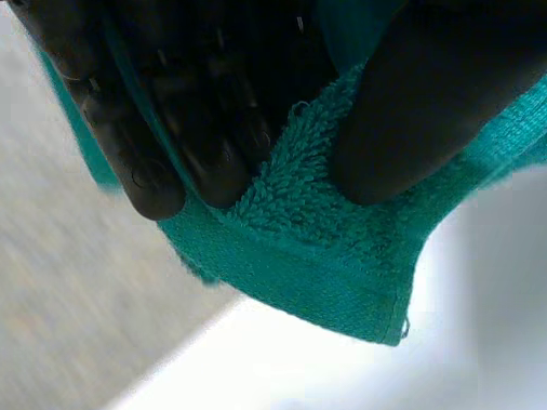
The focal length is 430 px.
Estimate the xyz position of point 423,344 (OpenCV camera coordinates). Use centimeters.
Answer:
(10.8, 10.1, 30.5)

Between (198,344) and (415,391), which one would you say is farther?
(198,344)

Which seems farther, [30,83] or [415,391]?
[30,83]

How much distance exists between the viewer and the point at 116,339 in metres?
0.53

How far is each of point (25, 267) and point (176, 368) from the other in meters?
0.22

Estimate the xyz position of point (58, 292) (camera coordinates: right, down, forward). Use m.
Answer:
(-0.259, 0.106, 0.507)

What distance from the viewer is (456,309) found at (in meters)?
0.32

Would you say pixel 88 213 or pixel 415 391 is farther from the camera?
pixel 88 213

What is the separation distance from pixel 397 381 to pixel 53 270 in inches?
16.22

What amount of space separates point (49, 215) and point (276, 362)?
32.0cm

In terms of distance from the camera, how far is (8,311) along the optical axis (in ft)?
1.60

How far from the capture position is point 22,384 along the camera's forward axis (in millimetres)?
494

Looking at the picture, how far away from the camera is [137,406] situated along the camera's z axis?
1.620ft

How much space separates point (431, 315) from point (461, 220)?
0.13m

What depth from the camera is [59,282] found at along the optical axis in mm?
507

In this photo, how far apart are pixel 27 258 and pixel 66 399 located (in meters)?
0.18

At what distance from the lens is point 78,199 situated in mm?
512

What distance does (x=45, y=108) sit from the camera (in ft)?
1.64

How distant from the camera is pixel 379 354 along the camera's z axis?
1.052 ft

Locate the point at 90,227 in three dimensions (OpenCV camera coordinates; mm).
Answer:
(-225, 28, 518)

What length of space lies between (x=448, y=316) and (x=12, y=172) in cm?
48.1
